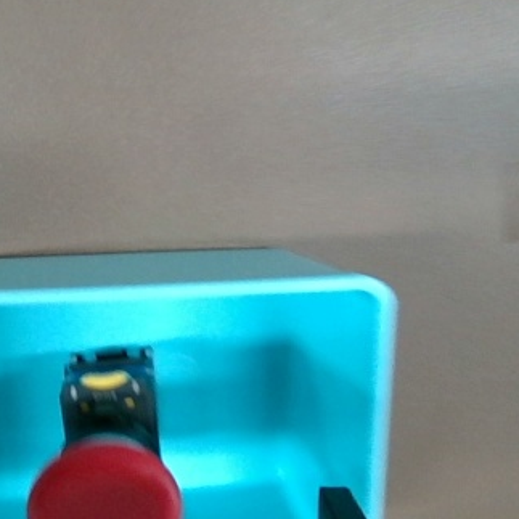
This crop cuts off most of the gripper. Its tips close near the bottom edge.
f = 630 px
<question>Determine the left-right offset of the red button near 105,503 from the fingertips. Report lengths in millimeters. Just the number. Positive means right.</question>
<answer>-7</answer>
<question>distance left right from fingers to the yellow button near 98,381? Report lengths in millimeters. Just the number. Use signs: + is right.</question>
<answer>-11</answer>
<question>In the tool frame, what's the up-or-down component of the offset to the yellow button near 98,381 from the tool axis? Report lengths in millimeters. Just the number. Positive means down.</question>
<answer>-30</answer>
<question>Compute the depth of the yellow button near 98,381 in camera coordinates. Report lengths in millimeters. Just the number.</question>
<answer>174</answer>
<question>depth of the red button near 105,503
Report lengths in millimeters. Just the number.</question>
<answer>149</answer>
